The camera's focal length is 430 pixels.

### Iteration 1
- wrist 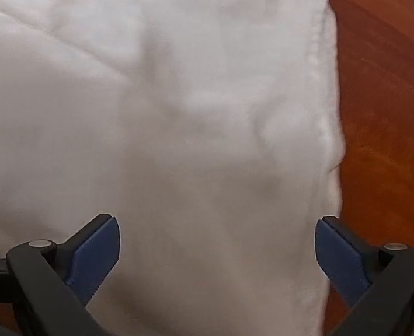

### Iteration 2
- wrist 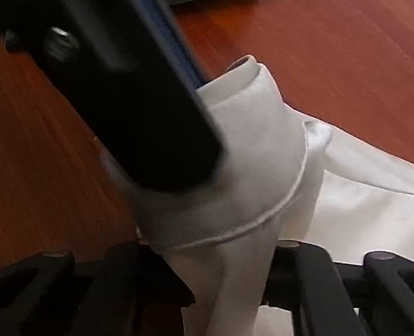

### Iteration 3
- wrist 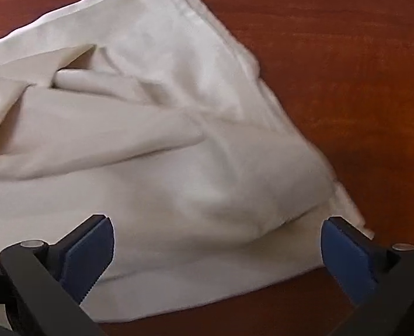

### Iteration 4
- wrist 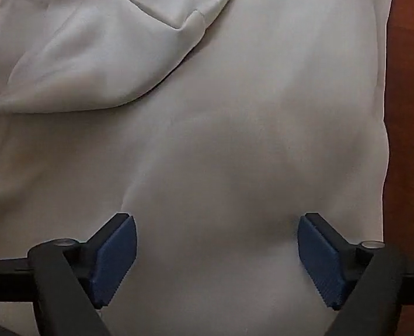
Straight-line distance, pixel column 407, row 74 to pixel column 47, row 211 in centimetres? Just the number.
20

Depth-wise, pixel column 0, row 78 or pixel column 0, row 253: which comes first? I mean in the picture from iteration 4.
pixel column 0, row 253

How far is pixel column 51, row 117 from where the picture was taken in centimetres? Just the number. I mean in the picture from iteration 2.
28

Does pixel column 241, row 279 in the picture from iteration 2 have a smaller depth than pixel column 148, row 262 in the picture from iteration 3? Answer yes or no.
Yes.

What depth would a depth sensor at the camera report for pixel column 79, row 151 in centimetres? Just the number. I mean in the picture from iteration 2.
27

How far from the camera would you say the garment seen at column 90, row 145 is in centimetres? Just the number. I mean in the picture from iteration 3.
28

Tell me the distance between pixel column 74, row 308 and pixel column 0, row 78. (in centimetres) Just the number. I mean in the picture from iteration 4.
23

